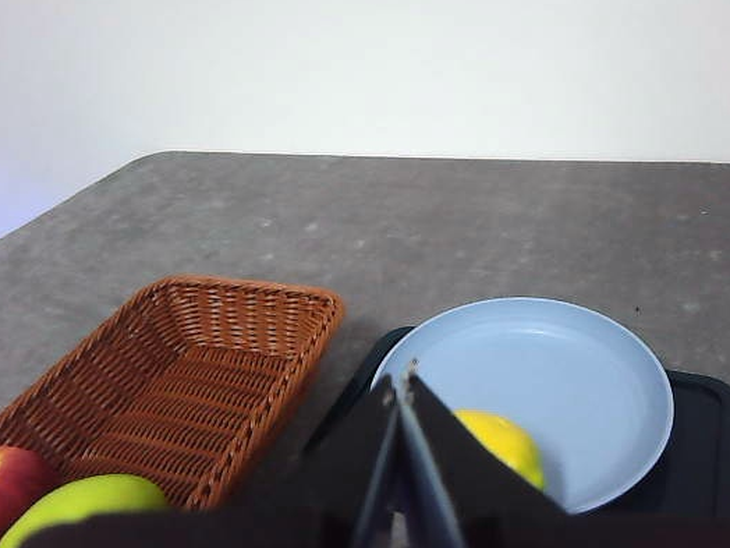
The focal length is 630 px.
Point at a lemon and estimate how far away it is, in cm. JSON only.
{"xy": [506, 439], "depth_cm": 34.8}
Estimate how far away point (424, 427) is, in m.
0.10
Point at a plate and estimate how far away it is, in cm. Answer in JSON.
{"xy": [552, 366], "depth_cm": 45.1}
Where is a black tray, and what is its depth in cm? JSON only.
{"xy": [695, 480], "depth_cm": 36.9}
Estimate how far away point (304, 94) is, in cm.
84.9
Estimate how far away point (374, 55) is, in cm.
77.9
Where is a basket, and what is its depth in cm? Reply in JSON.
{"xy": [174, 393], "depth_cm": 49.6}
